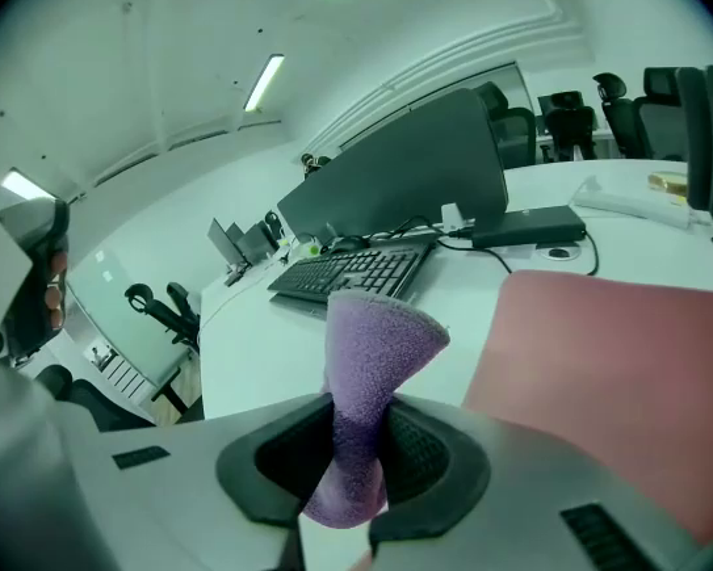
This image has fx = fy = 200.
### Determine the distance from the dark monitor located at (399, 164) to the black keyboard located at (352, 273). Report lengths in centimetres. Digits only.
26.3

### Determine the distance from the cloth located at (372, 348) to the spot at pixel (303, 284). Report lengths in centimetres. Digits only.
33.8

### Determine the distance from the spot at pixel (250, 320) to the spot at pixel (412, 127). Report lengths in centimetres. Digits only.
59.1

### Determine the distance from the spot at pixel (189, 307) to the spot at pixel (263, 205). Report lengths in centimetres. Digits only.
232.5

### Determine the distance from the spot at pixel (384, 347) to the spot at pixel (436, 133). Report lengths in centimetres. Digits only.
39.4

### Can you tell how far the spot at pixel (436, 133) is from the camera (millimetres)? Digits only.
298

